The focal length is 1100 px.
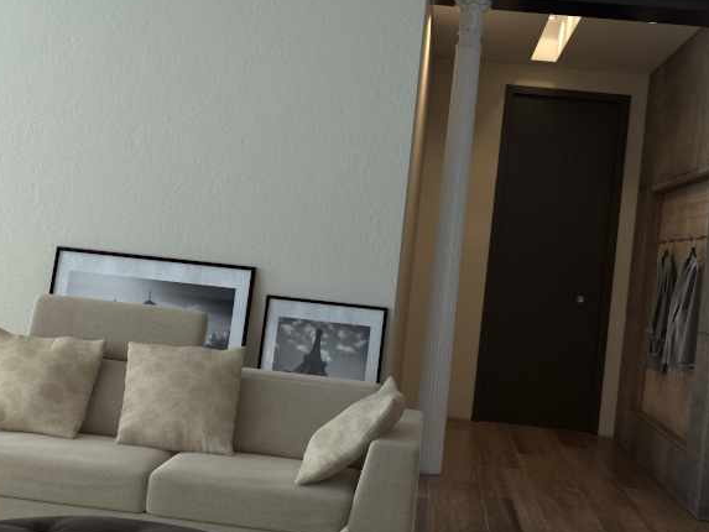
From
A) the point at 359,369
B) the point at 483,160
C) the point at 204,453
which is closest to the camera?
the point at 204,453

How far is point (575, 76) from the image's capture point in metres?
9.07

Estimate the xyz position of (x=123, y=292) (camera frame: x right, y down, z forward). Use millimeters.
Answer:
(-1337, 153, 6327)

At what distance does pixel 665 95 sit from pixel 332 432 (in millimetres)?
5091

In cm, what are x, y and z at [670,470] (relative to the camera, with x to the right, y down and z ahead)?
(196, 127, 689)

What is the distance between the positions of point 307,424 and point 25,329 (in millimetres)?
2512

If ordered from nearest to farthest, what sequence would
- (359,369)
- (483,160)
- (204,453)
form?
(204,453), (359,369), (483,160)

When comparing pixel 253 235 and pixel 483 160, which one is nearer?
pixel 253 235

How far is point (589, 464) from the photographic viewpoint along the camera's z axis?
759cm

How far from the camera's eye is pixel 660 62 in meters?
8.51

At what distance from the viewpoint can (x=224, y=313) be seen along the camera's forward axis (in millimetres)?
6270

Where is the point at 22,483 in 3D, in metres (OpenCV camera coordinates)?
(-1.25, 0.82, 4.15)

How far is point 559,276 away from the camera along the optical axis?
916cm

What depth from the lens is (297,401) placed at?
15.4ft

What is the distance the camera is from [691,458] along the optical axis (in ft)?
21.0

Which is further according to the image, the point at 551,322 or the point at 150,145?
the point at 551,322

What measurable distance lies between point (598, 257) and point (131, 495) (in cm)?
585

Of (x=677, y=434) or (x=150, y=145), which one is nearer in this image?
(x=150, y=145)

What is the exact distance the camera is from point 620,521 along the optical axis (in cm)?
589

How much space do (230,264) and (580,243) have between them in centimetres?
384

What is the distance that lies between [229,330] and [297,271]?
1.69 feet

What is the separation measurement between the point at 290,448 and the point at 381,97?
244 cm

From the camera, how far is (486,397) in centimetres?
921
